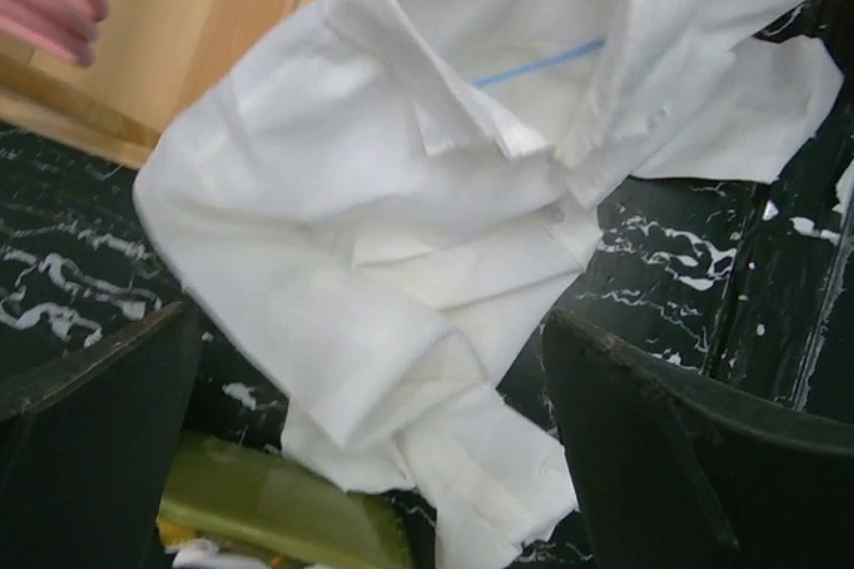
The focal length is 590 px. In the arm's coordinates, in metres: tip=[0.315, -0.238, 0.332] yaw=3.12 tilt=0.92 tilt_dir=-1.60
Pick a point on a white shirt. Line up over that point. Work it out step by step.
White shirt: at (379, 220)
Spot straight below the gripper: (370, 289)
Error right in the picture ≈ 0.006 m
Error up in the picture ≈ 0.045 m
Picture right, in the arm's axes = (cos(yaw), sin(yaw)) = (cos(3.12), sin(3.12)) = (-1.000, 0.022)
Picture up, in the arm's axes = (-sin(yaw), cos(yaw)) = (-0.022, -1.000)
Move = error right × picture right + error up × picture up = 0.006 × (-1.000, 0.022) + 0.045 × (-0.022, -1.000) = (-0.007, -0.045) m
New position = tip + move = (0.315, -0.238) + (-0.007, -0.045) = (0.308, -0.283) m
Distance to move = √((-0.007)² + (-0.045)²) = 0.046 m
Lined up before the move (within 0.02 m)? 0.046 ≥ 0.02, so no
